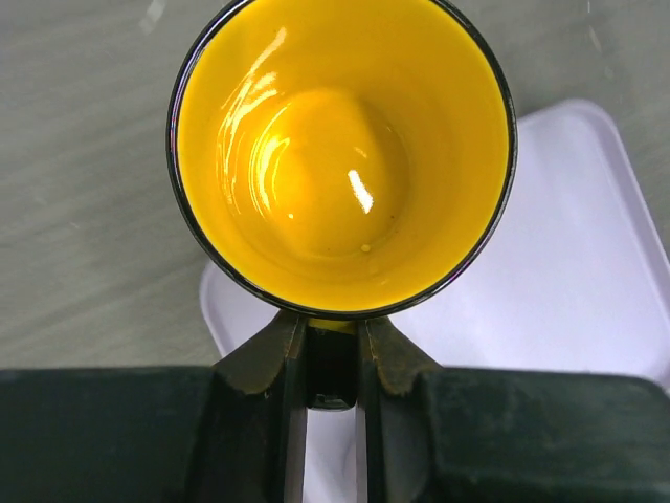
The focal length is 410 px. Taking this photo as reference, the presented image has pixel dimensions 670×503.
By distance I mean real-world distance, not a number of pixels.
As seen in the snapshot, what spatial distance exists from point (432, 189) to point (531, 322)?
0.199m

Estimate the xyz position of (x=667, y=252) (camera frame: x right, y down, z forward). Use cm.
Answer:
(25.6, -0.1, 31.2)

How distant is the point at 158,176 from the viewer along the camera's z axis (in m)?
0.237

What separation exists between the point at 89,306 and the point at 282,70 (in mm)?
185

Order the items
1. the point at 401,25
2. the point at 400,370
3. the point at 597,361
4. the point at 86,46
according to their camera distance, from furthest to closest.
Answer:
the point at 597,361
the point at 86,46
the point at 401,25
the point at 400,370

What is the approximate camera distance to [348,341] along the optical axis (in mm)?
113

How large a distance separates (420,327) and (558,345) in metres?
0.106

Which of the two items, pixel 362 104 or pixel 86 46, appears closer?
pixel 362 104

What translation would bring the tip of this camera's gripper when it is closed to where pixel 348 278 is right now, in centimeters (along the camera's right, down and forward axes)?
(0.6, -0.9, -2.6)

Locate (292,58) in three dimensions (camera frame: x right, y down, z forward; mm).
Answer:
(-12, -54, 112)

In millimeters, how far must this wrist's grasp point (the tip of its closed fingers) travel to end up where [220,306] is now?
111

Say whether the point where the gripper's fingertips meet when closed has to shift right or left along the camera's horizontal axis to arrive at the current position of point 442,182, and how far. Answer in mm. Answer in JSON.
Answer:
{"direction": "right", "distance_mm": 35}

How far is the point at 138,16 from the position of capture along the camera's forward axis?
23.8 cm

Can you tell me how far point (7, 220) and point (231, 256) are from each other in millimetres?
196

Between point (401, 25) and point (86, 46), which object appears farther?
point (86, 46)

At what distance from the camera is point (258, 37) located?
0.102 meters

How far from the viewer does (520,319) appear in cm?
28.1

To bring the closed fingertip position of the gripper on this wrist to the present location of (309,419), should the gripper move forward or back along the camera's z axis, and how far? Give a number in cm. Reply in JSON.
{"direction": "forward", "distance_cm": 9.8}

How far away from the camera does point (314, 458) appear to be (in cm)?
24.8

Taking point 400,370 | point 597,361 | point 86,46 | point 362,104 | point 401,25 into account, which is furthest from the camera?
point 597,361

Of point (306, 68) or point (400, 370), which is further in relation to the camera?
point (306, 68)

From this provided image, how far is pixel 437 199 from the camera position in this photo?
0.411 feet

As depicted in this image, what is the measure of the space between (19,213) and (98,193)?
42 mm

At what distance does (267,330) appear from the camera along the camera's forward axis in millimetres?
104

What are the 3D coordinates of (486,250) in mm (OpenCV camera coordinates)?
(103, -2, 278)

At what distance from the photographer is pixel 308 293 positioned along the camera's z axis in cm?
11.1
